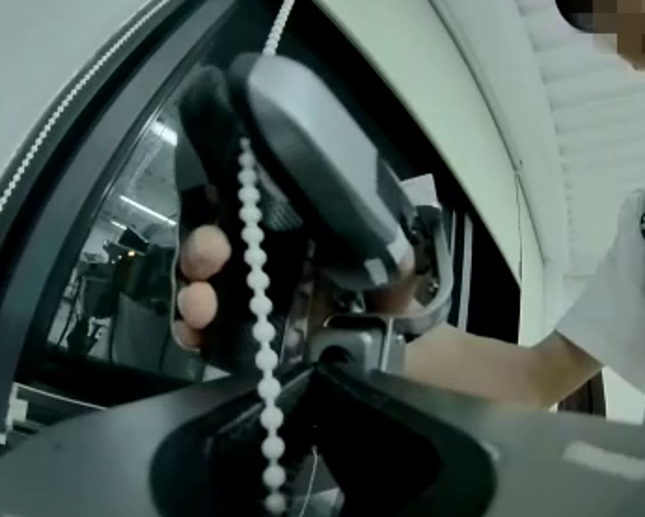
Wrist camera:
Q: Can you tell how far the spot at pixel (521, 209) is from the camera? No need to be exact. Don't use digits.
A: one hundred fifty-one centimetres
Q: Is the spot at pixel (560, 127) farther from the camera than the spot at pixel (565, 280)?
A: no
Q: Which is the far one, the spot at pixel (498, 27) or the spot at pixel (338, 15)?
A: the spot at pixel (498, 27)
Q: Do you think the spot at pixel (183, 335) or the spot at pixel (315, 56) is closer to the camera?
A: the spot at pixel (183, 335)
